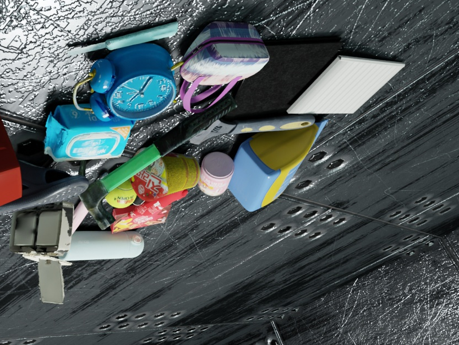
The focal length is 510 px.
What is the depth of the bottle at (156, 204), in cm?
109.5
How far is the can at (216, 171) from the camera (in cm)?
105.0
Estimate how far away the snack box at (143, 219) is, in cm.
116.4
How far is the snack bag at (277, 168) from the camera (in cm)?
106.7
